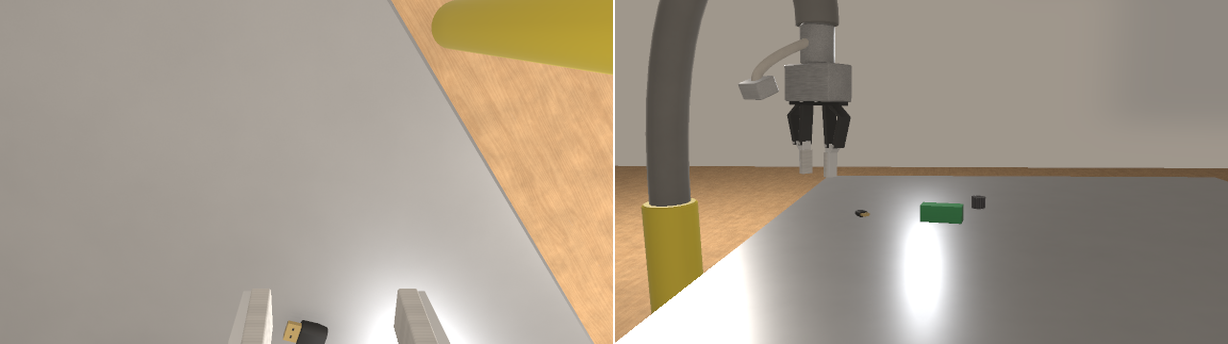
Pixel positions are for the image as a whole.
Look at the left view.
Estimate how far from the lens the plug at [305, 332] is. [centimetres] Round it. 25 cm.
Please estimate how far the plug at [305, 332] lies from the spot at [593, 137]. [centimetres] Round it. 88 cm.
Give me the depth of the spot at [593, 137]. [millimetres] 839 mm.
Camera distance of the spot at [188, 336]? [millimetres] 261 mm.
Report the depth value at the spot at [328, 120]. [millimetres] 208 mm.
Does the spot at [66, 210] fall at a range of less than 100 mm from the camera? Nope.
